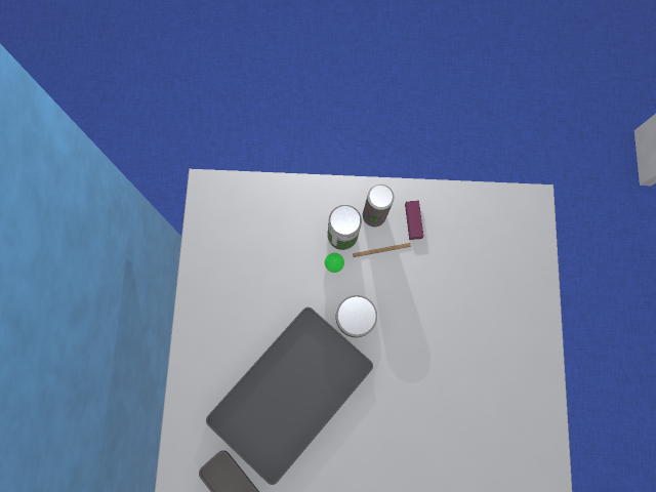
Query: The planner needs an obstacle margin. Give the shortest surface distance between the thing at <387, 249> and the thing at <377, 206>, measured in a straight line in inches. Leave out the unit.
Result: 1.9
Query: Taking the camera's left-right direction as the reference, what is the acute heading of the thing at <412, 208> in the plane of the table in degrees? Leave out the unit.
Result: 85
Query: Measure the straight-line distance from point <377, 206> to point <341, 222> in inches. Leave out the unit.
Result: 3.0
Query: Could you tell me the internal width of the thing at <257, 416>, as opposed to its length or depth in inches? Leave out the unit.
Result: 7.1
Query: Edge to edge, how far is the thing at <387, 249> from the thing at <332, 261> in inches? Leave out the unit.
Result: 1.0
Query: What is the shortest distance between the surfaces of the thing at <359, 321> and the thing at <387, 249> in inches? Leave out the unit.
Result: 3.4
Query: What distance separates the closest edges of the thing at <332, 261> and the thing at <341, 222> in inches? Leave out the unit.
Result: 0.5
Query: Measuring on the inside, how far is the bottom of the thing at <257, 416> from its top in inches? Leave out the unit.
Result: 0.9
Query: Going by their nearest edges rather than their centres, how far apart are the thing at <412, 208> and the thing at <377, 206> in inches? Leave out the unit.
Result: 1.7
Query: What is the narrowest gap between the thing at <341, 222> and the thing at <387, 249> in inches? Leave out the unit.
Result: 0.5
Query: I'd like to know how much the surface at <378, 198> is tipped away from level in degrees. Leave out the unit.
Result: 0
